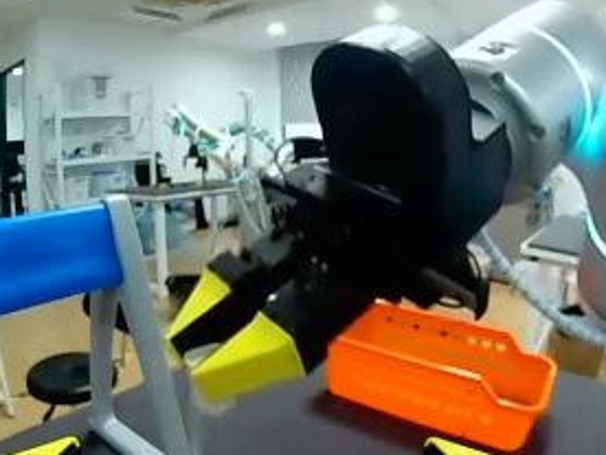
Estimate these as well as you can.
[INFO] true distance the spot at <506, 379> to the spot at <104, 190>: 462.3 cm
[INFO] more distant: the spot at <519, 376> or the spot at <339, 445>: the spot at <519, 376>
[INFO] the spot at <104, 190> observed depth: 451.7 cm
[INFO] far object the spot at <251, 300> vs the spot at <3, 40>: the spot at <3, 40>
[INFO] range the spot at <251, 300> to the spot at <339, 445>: 34.3 cm
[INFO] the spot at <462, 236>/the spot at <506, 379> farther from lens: the spot at <506, 379>
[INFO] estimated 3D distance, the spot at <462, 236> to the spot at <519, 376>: 45.0 cm
